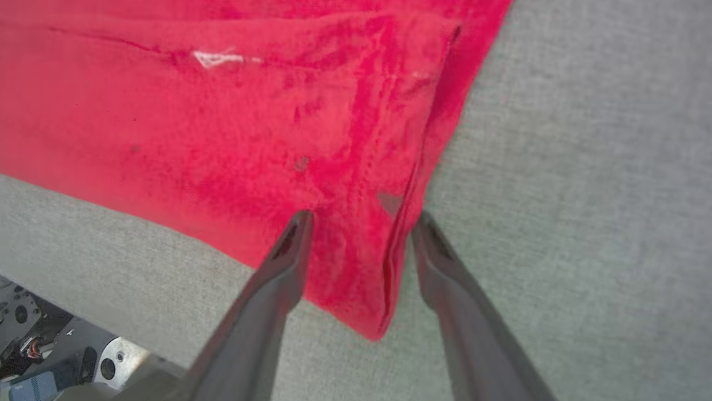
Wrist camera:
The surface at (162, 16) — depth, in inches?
~4.6 inches

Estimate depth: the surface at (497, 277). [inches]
~4.2 inches

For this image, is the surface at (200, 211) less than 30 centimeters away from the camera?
yes

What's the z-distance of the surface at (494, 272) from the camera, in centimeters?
~10.8 centimeters

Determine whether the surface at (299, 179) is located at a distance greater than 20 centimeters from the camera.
no

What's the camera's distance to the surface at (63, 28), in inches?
~5.0 inches

